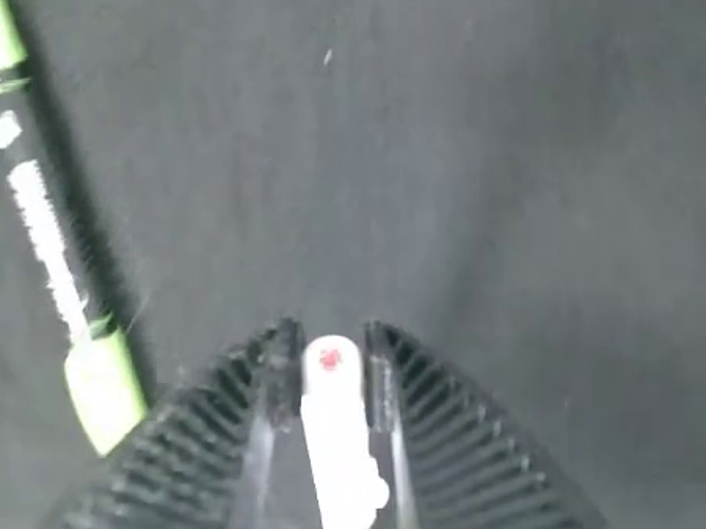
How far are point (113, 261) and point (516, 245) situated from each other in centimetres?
11.2

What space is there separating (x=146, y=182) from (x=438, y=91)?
80 millimetres

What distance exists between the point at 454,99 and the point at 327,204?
1.70 inches

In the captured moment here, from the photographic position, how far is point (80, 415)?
0.704 feet

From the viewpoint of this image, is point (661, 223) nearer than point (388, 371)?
No

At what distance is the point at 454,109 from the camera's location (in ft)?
0.58

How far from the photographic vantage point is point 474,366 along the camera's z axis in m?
0.21

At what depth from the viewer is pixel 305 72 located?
0.18 meters

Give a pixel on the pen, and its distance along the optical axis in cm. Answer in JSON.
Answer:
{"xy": [36, 193], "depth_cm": 18.8}

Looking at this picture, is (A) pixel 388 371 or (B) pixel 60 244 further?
(B) pixel 60 244

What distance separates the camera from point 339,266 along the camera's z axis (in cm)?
19.7

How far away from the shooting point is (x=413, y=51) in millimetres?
172

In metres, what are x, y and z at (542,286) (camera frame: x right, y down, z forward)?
(0.052, 0.006, 0.196)

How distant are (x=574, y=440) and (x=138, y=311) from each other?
0.14m

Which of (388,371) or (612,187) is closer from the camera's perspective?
(388,371)

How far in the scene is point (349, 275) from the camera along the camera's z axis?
19.8cm

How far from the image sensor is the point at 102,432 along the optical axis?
0.21 metres

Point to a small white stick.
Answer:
(336, 462)

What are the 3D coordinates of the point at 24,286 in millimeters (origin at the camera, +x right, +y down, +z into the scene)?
(-93, 6, 206)
